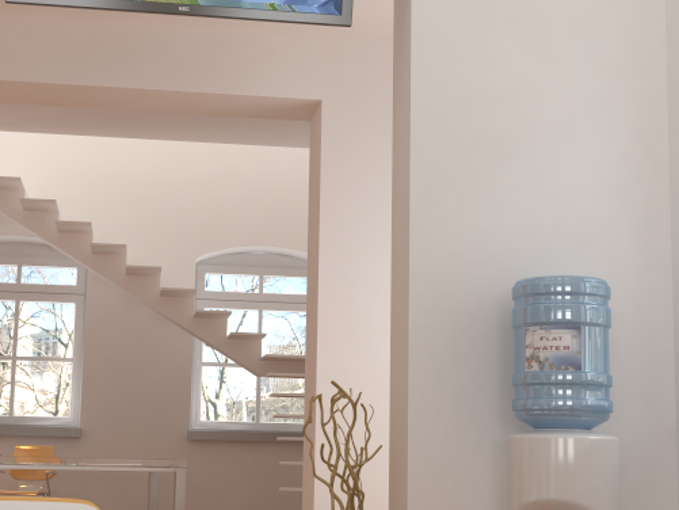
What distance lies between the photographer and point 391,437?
5.07 meters

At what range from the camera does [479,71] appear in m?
5.06

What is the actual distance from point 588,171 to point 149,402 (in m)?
6.66

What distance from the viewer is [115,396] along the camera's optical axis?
35.6 ft

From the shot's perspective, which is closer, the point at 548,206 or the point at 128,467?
the point at 548,206

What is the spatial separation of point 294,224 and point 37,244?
8.03 ft

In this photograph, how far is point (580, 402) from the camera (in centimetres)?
445

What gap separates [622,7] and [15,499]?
3309 millimetres

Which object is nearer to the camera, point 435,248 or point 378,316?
point 435,248

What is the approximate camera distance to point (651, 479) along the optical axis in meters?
4.91

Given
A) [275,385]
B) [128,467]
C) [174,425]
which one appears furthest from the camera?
[275,385]

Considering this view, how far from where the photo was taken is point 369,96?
7.55 meters

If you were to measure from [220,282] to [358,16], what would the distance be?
21.4 feet

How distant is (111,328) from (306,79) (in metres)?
4.31

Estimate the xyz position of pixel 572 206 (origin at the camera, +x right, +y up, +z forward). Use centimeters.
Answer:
(97, 20, 504)

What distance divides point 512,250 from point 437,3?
109 cm

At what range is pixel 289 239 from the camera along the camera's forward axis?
37.3 ft

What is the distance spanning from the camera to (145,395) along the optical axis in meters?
10.9

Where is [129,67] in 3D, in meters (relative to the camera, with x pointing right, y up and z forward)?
(-1.29, 1.15, 7.32)

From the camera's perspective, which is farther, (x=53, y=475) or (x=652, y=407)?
(x=53, y=475)

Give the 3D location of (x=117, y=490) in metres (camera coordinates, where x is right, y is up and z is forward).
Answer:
(-2.00, -2.11, 10.72)

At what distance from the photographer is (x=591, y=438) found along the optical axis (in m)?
4.41

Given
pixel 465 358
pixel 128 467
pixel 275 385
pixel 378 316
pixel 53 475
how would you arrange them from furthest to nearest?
pixel 275 385 > pixel 53 475 > pixel 128 467 > pixel 378 316 > pixel 465 358
